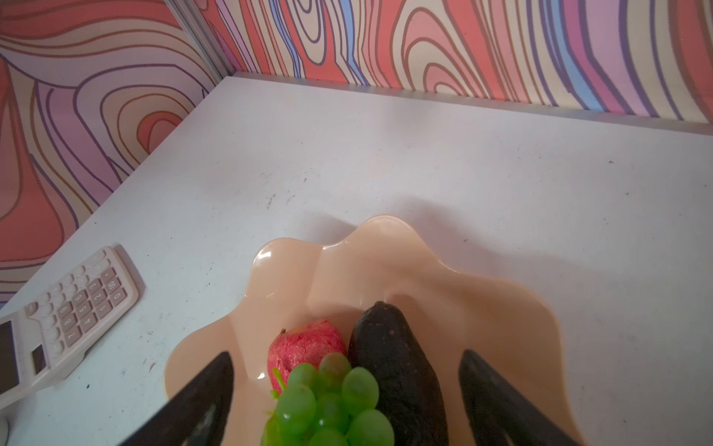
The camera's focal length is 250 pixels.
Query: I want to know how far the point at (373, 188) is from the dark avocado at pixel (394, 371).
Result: about 7.3 in
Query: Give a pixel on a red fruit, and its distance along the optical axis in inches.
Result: (305, 348), 6.4 in
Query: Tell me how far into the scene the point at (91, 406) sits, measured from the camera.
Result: about 9.8 in
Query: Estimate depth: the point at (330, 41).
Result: about 15.4 in
